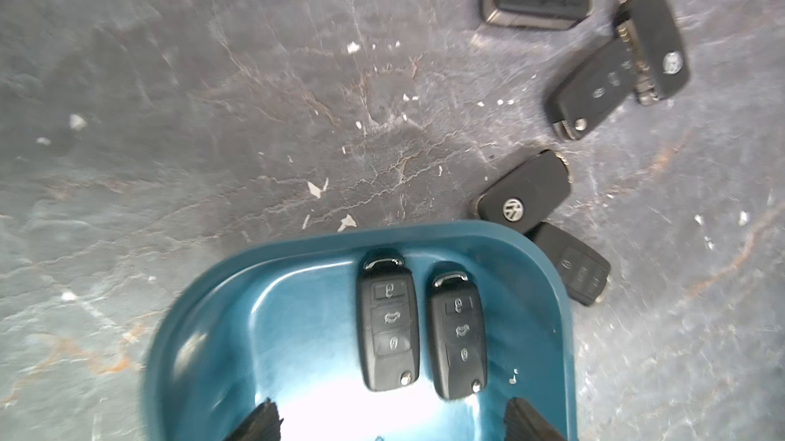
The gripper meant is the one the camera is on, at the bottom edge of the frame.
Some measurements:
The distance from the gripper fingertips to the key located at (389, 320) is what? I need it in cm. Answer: The gap from the gripper tips to the key located at (389, 320) is around 6.4 cm.
